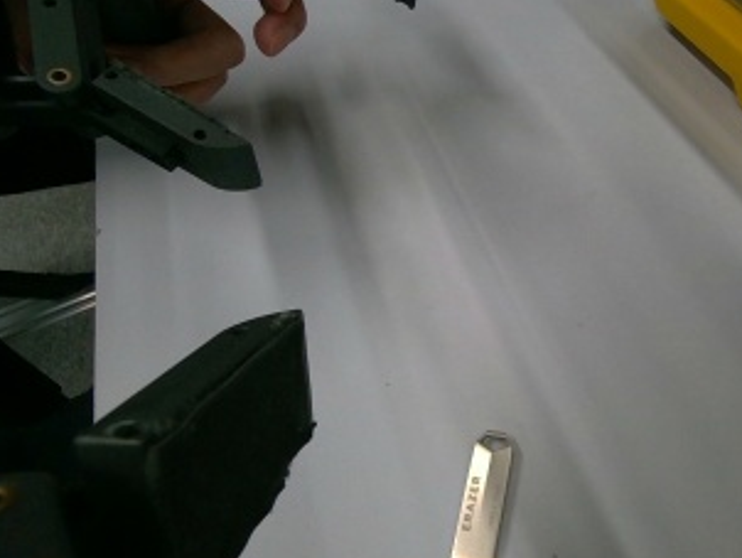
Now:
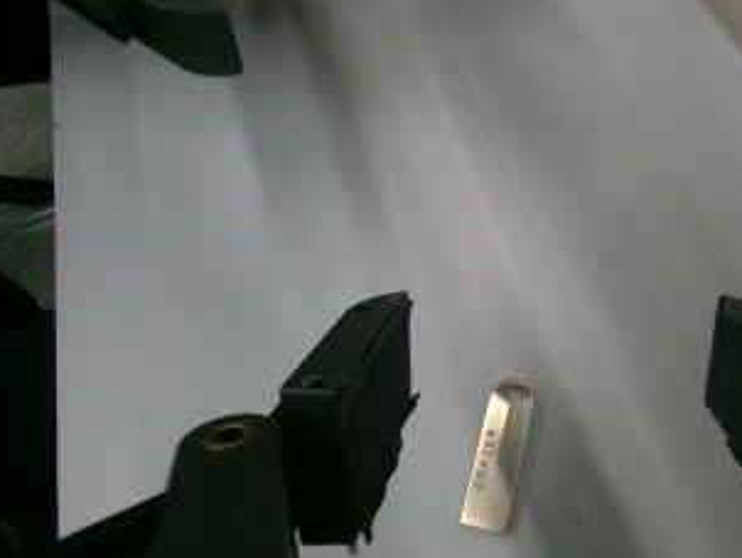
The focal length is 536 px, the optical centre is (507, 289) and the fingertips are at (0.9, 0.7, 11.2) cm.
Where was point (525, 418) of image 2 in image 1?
[505, 465]
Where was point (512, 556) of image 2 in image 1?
out of view
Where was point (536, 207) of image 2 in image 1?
[512, 280]
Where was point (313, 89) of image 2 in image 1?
[318, 188]
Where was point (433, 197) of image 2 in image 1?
[422, 277]
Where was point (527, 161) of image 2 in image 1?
[502, 240]
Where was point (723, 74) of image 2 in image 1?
[668, 158]
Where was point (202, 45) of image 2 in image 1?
[231, 168]
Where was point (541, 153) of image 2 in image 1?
[515, 233]
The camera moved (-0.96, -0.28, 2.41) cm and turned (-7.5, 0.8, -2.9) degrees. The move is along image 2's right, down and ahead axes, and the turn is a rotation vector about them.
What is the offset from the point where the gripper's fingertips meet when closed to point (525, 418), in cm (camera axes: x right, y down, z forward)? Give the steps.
Match in image 1: (505, 465)
Lens distortion: small
With the camera's turn undone = (505, 465) rotated by (7.5, -0.8, 2.9) degrees = (491, 390)
Parallax in x = 491 − 525 = -34 px
Pixels from centre = 491 − 507 = -16 px
Depth = (focal length × move right − pixels from centre × move ahead) ÷ parallax = (536 × (-0.96) − (-16) × 2.41) ÷ (-34) = (-514.56 − (-38.56)) ÷ (-34) = -476 ÷ (-34) = 14.0 cm
Right of the camera = (x − centre x) × depth ÷ focal length = (525 − 507) × 14.0 ÷ 536 = 0.5 cm
Down from the camera = (y − centre y) × depth ÷ focal length = (418 − 289) × 14.0 ÷ 536 = 3.4 cm
Offset = (right, down, depth) − fingertips = (0.5, 3.4, 14.0) − (0.9, 0.7, 11.2) = (-0.4, 2.7, 2.8) cm
If I closed now, would that point be between the fingertips? no
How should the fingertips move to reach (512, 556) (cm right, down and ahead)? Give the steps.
Match in image 1: out of view, so can't triangulate
Estimated depth ≈ 13.2 cm
Right of the camera = (x − centre x) × depth ÷ focal length = (512 − 507) × 13.2 ÷ 536 = 0.1 cm
Down from the camera = (y − centre y) × depth ÷ focal length = (556 − 289) × 13.2 ÷ 536 = 6.6 cm
Offset = (right, down, depth) − fingertips = (0.1, 6.6, 13.2) − (0.9, 0.7, 11.2) = (-0.8, 5.9, 2.0) cm
If I closed now, would that point be between the fingertips? no
